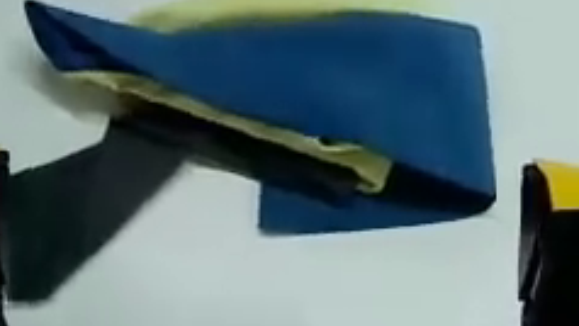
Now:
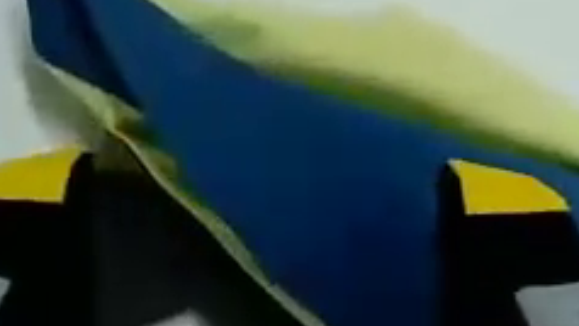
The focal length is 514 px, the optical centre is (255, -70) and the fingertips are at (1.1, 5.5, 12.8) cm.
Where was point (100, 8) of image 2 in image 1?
[91, 33]
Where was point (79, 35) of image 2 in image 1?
[83, 51]
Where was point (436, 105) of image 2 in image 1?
[281, 12]
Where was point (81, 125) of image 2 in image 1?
[96, 96]
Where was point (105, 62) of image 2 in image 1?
[106, 57]
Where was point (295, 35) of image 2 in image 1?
[190, 10]
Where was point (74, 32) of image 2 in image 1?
[80, 51]
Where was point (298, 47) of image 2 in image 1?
[196, 14]
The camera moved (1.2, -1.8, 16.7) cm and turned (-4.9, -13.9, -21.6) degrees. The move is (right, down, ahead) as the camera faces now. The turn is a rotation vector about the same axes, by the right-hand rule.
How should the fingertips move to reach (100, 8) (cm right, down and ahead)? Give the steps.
Match in image 1: (91, 33)
Lens distortion: too large to triangulate
Depth by eye ≈ 15.8 cm
Right of the camera ≈ -4.9 cm
Down from the camera ≈ 2.5 cm
Offset = (right, down, depth) - fingertips = (-4.9, 2.5, 15.8) - (1.1, 5.5, 12.8) = (-6.0, -3.0, 3.0) cm
Between the fingers? no
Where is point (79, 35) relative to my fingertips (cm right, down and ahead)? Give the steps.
Match in image 1: (83, 51)
Lens distortion: large, but it mostly cancels out here
Without the rotation = (83, 51) rotated by (4.9, 13.9, 21.6) degrees = (190, -43)
Parallax in x = 190 - 79 = 111 px
Pixels from centre = 190 - 255 = -65 px
Depth = (focal length · move right - pixels from centre · move ahead) / parallax = (514 · 1.2 - (-65) · 16.7) / 111 = (616.8 - (-1085.5)) / 111 = 1702.3 / 111 = 15.3 cm
Right of the camera ≈ -5.6 cm
Down from the camera ≈ 3.3 cm
Offset = (right, down, depth) - fingertips = (-5.6, 3.3, 15.3) - (1.1, 5.5, 12.8) = (-6.7, -2.2, 2.5) cm
Between the fingers? no
